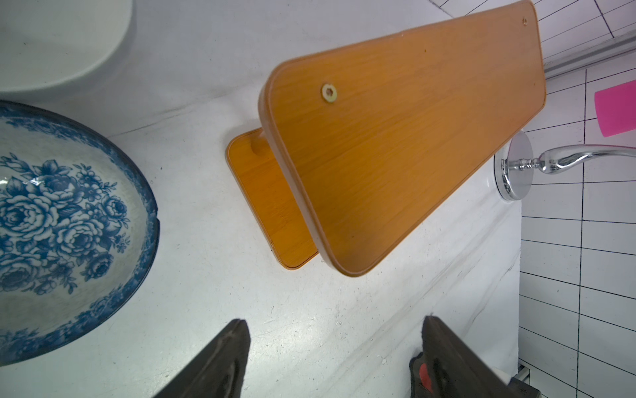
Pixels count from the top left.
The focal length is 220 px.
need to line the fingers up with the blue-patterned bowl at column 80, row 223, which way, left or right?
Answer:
Left.
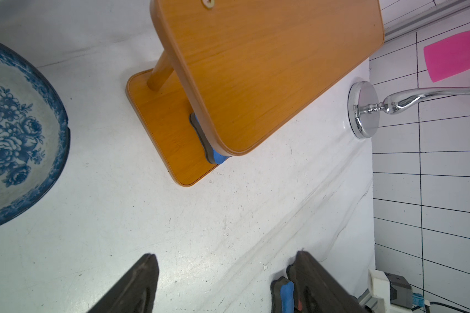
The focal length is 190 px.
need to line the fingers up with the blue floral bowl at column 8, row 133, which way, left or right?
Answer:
Left.
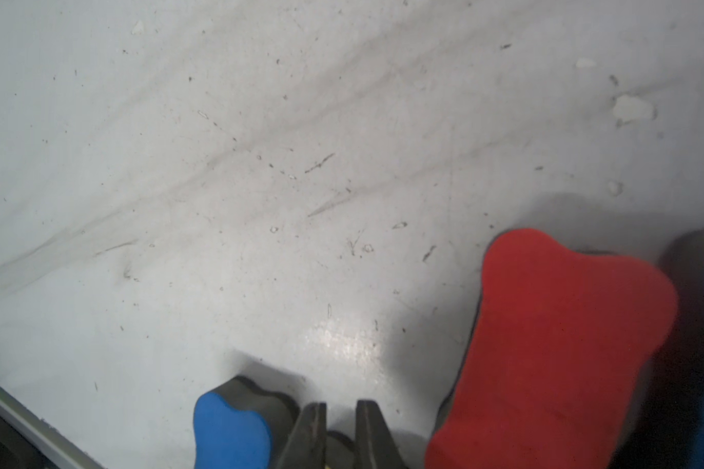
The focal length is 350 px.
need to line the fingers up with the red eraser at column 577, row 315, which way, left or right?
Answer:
Right.
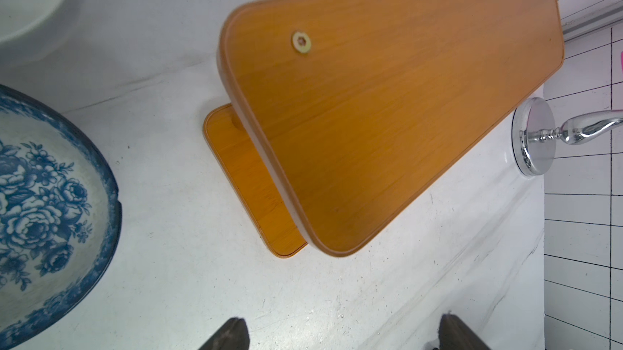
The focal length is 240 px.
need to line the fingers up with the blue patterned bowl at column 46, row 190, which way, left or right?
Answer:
Left.
